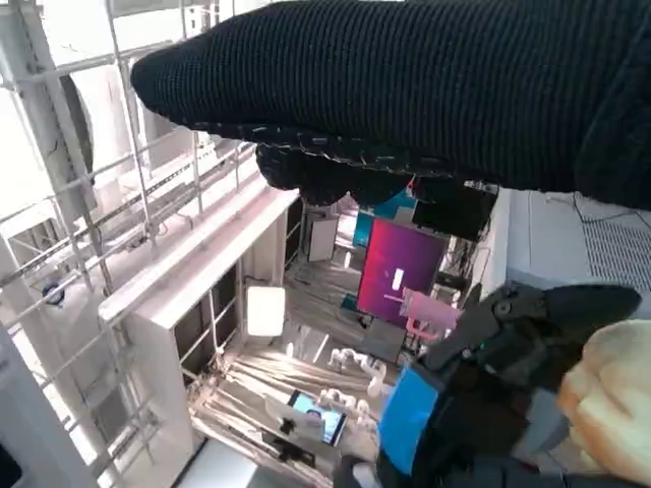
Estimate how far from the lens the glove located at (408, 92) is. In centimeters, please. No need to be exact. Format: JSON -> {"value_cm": 10}
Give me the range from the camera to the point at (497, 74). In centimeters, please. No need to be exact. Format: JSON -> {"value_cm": 9}
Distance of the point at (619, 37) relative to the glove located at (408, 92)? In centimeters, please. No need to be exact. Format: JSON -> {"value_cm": 4}
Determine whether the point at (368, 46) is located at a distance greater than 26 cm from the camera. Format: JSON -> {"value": false}
